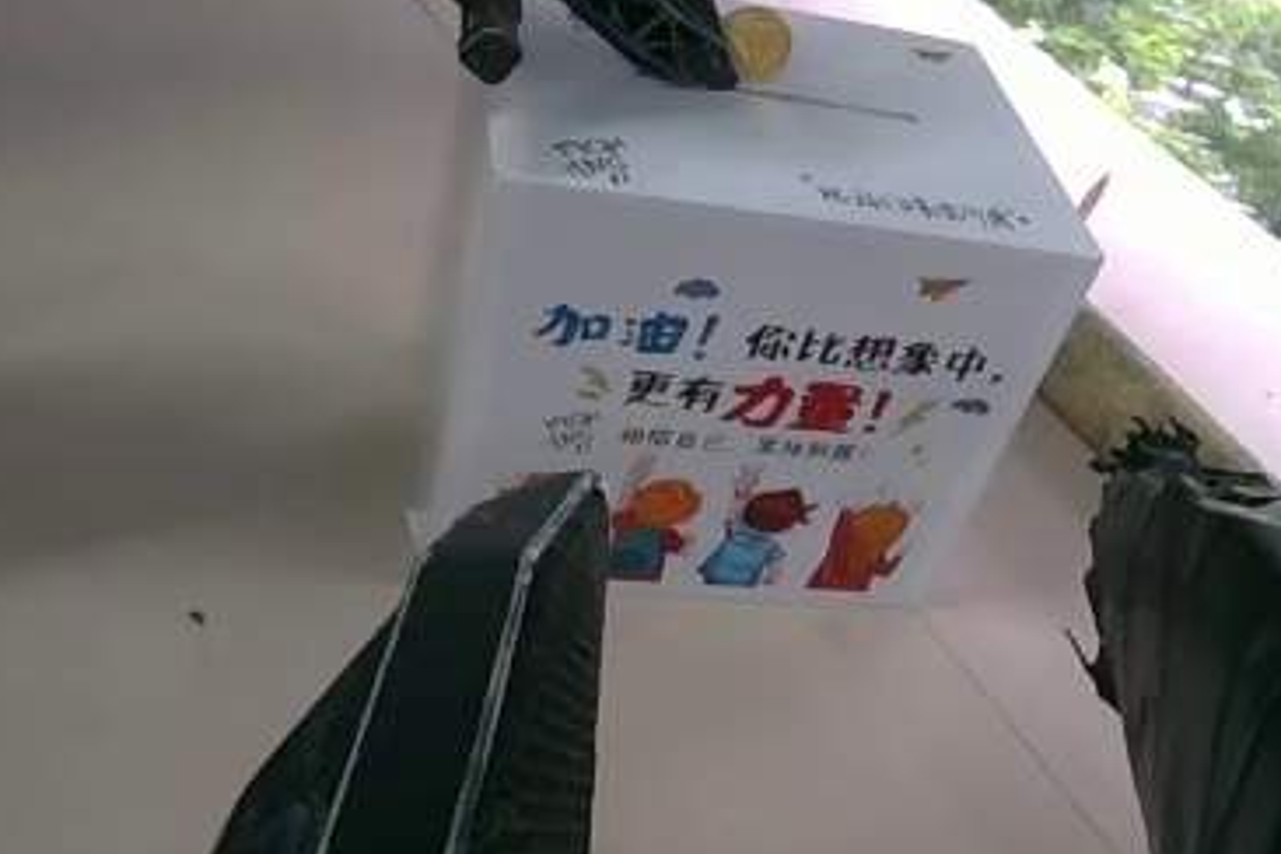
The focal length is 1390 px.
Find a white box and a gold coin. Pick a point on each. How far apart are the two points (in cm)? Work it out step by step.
White box: pixel (778, 309), depth ≈ 38.1 cm
Gold coin: pixel (761, 40), depth ≈ 41.3 cm
Difference in the image plane ≈ 8.2 cm
Depth difference = 41.3 − 38.1 = 3.2 cm
Straight-line distance = √(difference in the image plane² + depth difference²) = √(8.2² + 3.2²) = 8.8 cm
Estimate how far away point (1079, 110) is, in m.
0.771
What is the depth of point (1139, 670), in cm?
9.5
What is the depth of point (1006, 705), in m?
0.440
